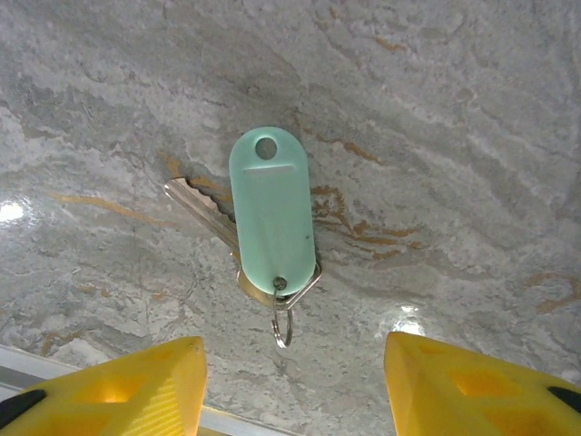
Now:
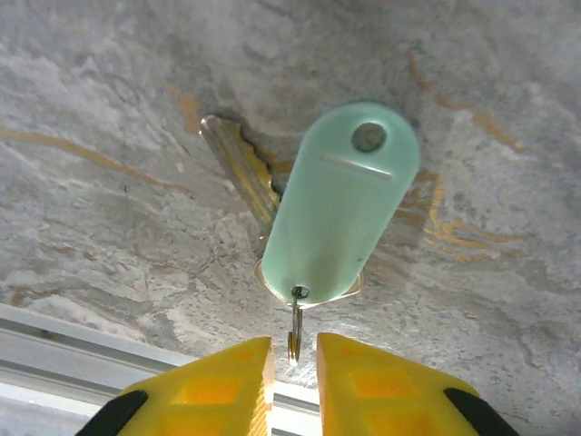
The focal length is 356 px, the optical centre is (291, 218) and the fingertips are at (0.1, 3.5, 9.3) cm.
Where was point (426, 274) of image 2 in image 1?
[358, 275]
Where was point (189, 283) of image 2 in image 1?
[179, 311]
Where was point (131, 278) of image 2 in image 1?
[135, 311]
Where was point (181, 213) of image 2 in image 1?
[171, 245]
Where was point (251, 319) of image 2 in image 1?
[232, 343]
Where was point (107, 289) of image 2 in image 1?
[117, 326]
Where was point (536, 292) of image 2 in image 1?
[452, 282]
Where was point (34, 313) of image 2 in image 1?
[57, 362]
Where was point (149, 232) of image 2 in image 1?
[149, 265]
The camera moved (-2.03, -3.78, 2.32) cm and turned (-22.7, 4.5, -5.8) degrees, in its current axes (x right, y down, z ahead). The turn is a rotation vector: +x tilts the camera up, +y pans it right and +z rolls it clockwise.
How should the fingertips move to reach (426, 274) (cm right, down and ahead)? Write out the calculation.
In image 1: (358, 275)
Lens distortion: small
Without the rotation = (358, 275) rotated by (22.7, -4.5, 5.8) degrees = (331, 137)
Shift in y = 137 - 274 = -137 px
Pixels from centre = 137 - 218 = -81 px
Depth = (focal length * move down - pixels from centre * move ahead) / shift = (356 * (-3.78) - (-81) * 2.32) / (-137) = (-1345.68 - (-187.92)) / (-137) = -1157.76 / (-137) = 8.5 cm
Right of the camera = (x - centre x) * depth / focal length = (426 - 291) * 8.5 / 356 = 3.2 cm
Down from the camera = (y - centre y) * depth / focal length = (274 - 218) * 8.5 / 356 = 1.3 cm
Offset = (right, down, depth) - fingertips = (3.2, 1.3, 8.5) - (0.1, 3.5, 9.3) = (3.1, -2.2, -0.8) cm
Between the fingers? no
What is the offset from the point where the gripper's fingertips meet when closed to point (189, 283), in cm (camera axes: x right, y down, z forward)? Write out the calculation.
In image 1: (179, 311)
Lens distortion: small
Without the rotation = (179, 311) rotated by (22.7, -4.5, 5.8) degrees = (148, 155)
Shift in y = 155 - 283 = -128 px
Pixels from centre = 155 - 218 = -63 px
Depth = (focal length * move down - pixels from centre * move ahead) / shift = (356 * (-3.78) - (-63) * 2.32) / (-128) = (-1345.68 - (-146.16)) / (-128) = -1199.52 / (-128) = 9.4 cm
Right of the camera = (x - centre x) * depth / focal length = (189 - 291) * 9.4 / 356 = -2.7 cm
Down from the camera = (y - centre y) * depth / focal length = (283 - 218) * 9.4 / 356 = 1.7 cm
Offset = (right, down, depth) - fingertips = (-2.7, 1.7, 9.4) - (0.1, 3.5, 9.3) = (-2.8, -1.8, 0.1) cm
Between the fingers? maybe
